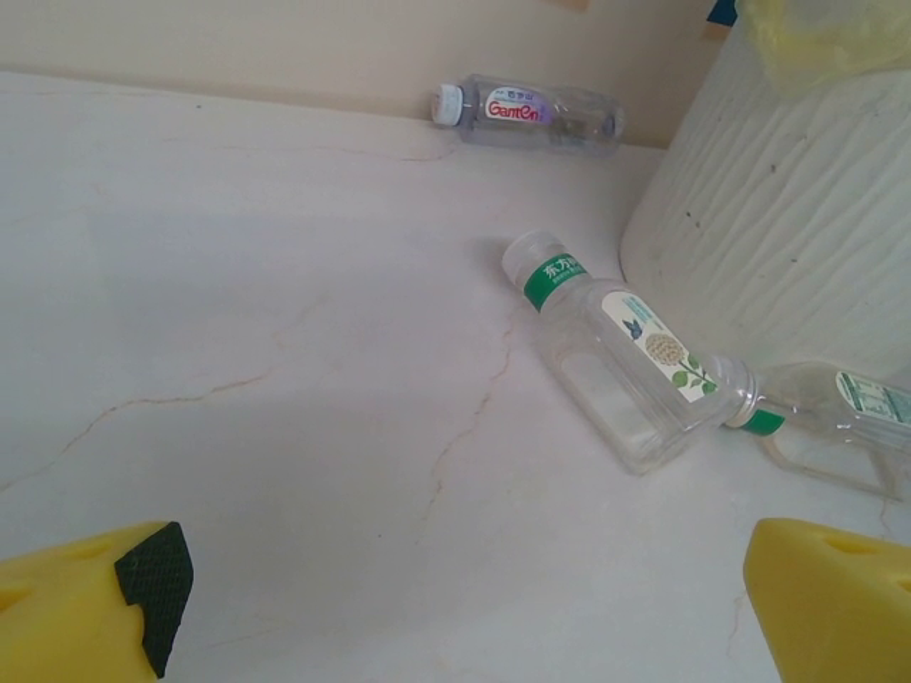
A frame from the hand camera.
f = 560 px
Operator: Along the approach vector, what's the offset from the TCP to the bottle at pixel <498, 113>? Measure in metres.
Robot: 0.44
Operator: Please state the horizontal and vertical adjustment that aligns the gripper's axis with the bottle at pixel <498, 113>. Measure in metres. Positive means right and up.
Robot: (+0.03, +0.04)
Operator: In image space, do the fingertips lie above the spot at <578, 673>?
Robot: yes
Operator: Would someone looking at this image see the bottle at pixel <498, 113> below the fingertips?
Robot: no
